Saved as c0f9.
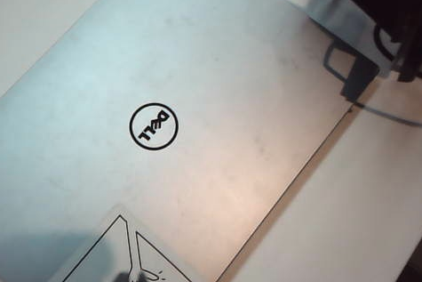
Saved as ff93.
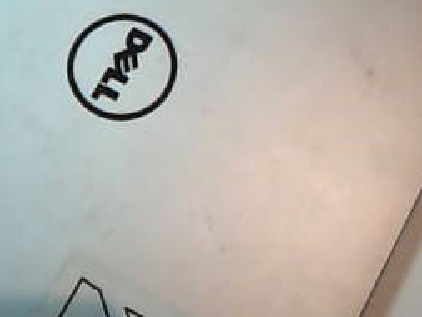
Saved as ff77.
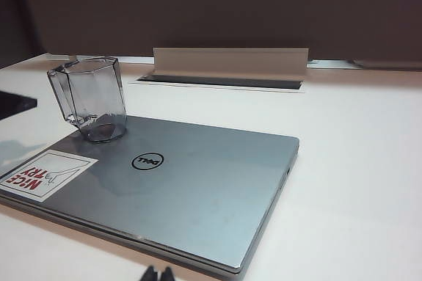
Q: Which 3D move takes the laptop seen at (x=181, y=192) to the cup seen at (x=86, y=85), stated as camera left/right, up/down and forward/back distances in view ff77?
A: left: 5.0 inches, up: 5.1 inches and forward: 3.4 inches
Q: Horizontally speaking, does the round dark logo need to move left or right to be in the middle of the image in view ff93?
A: right
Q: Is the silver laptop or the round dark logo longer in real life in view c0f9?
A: the silver laptop
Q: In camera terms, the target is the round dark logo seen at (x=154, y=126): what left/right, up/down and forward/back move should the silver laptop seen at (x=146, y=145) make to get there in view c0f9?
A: right: 0.2 inches, up: 0.6 inches and forward: 0.2 inches
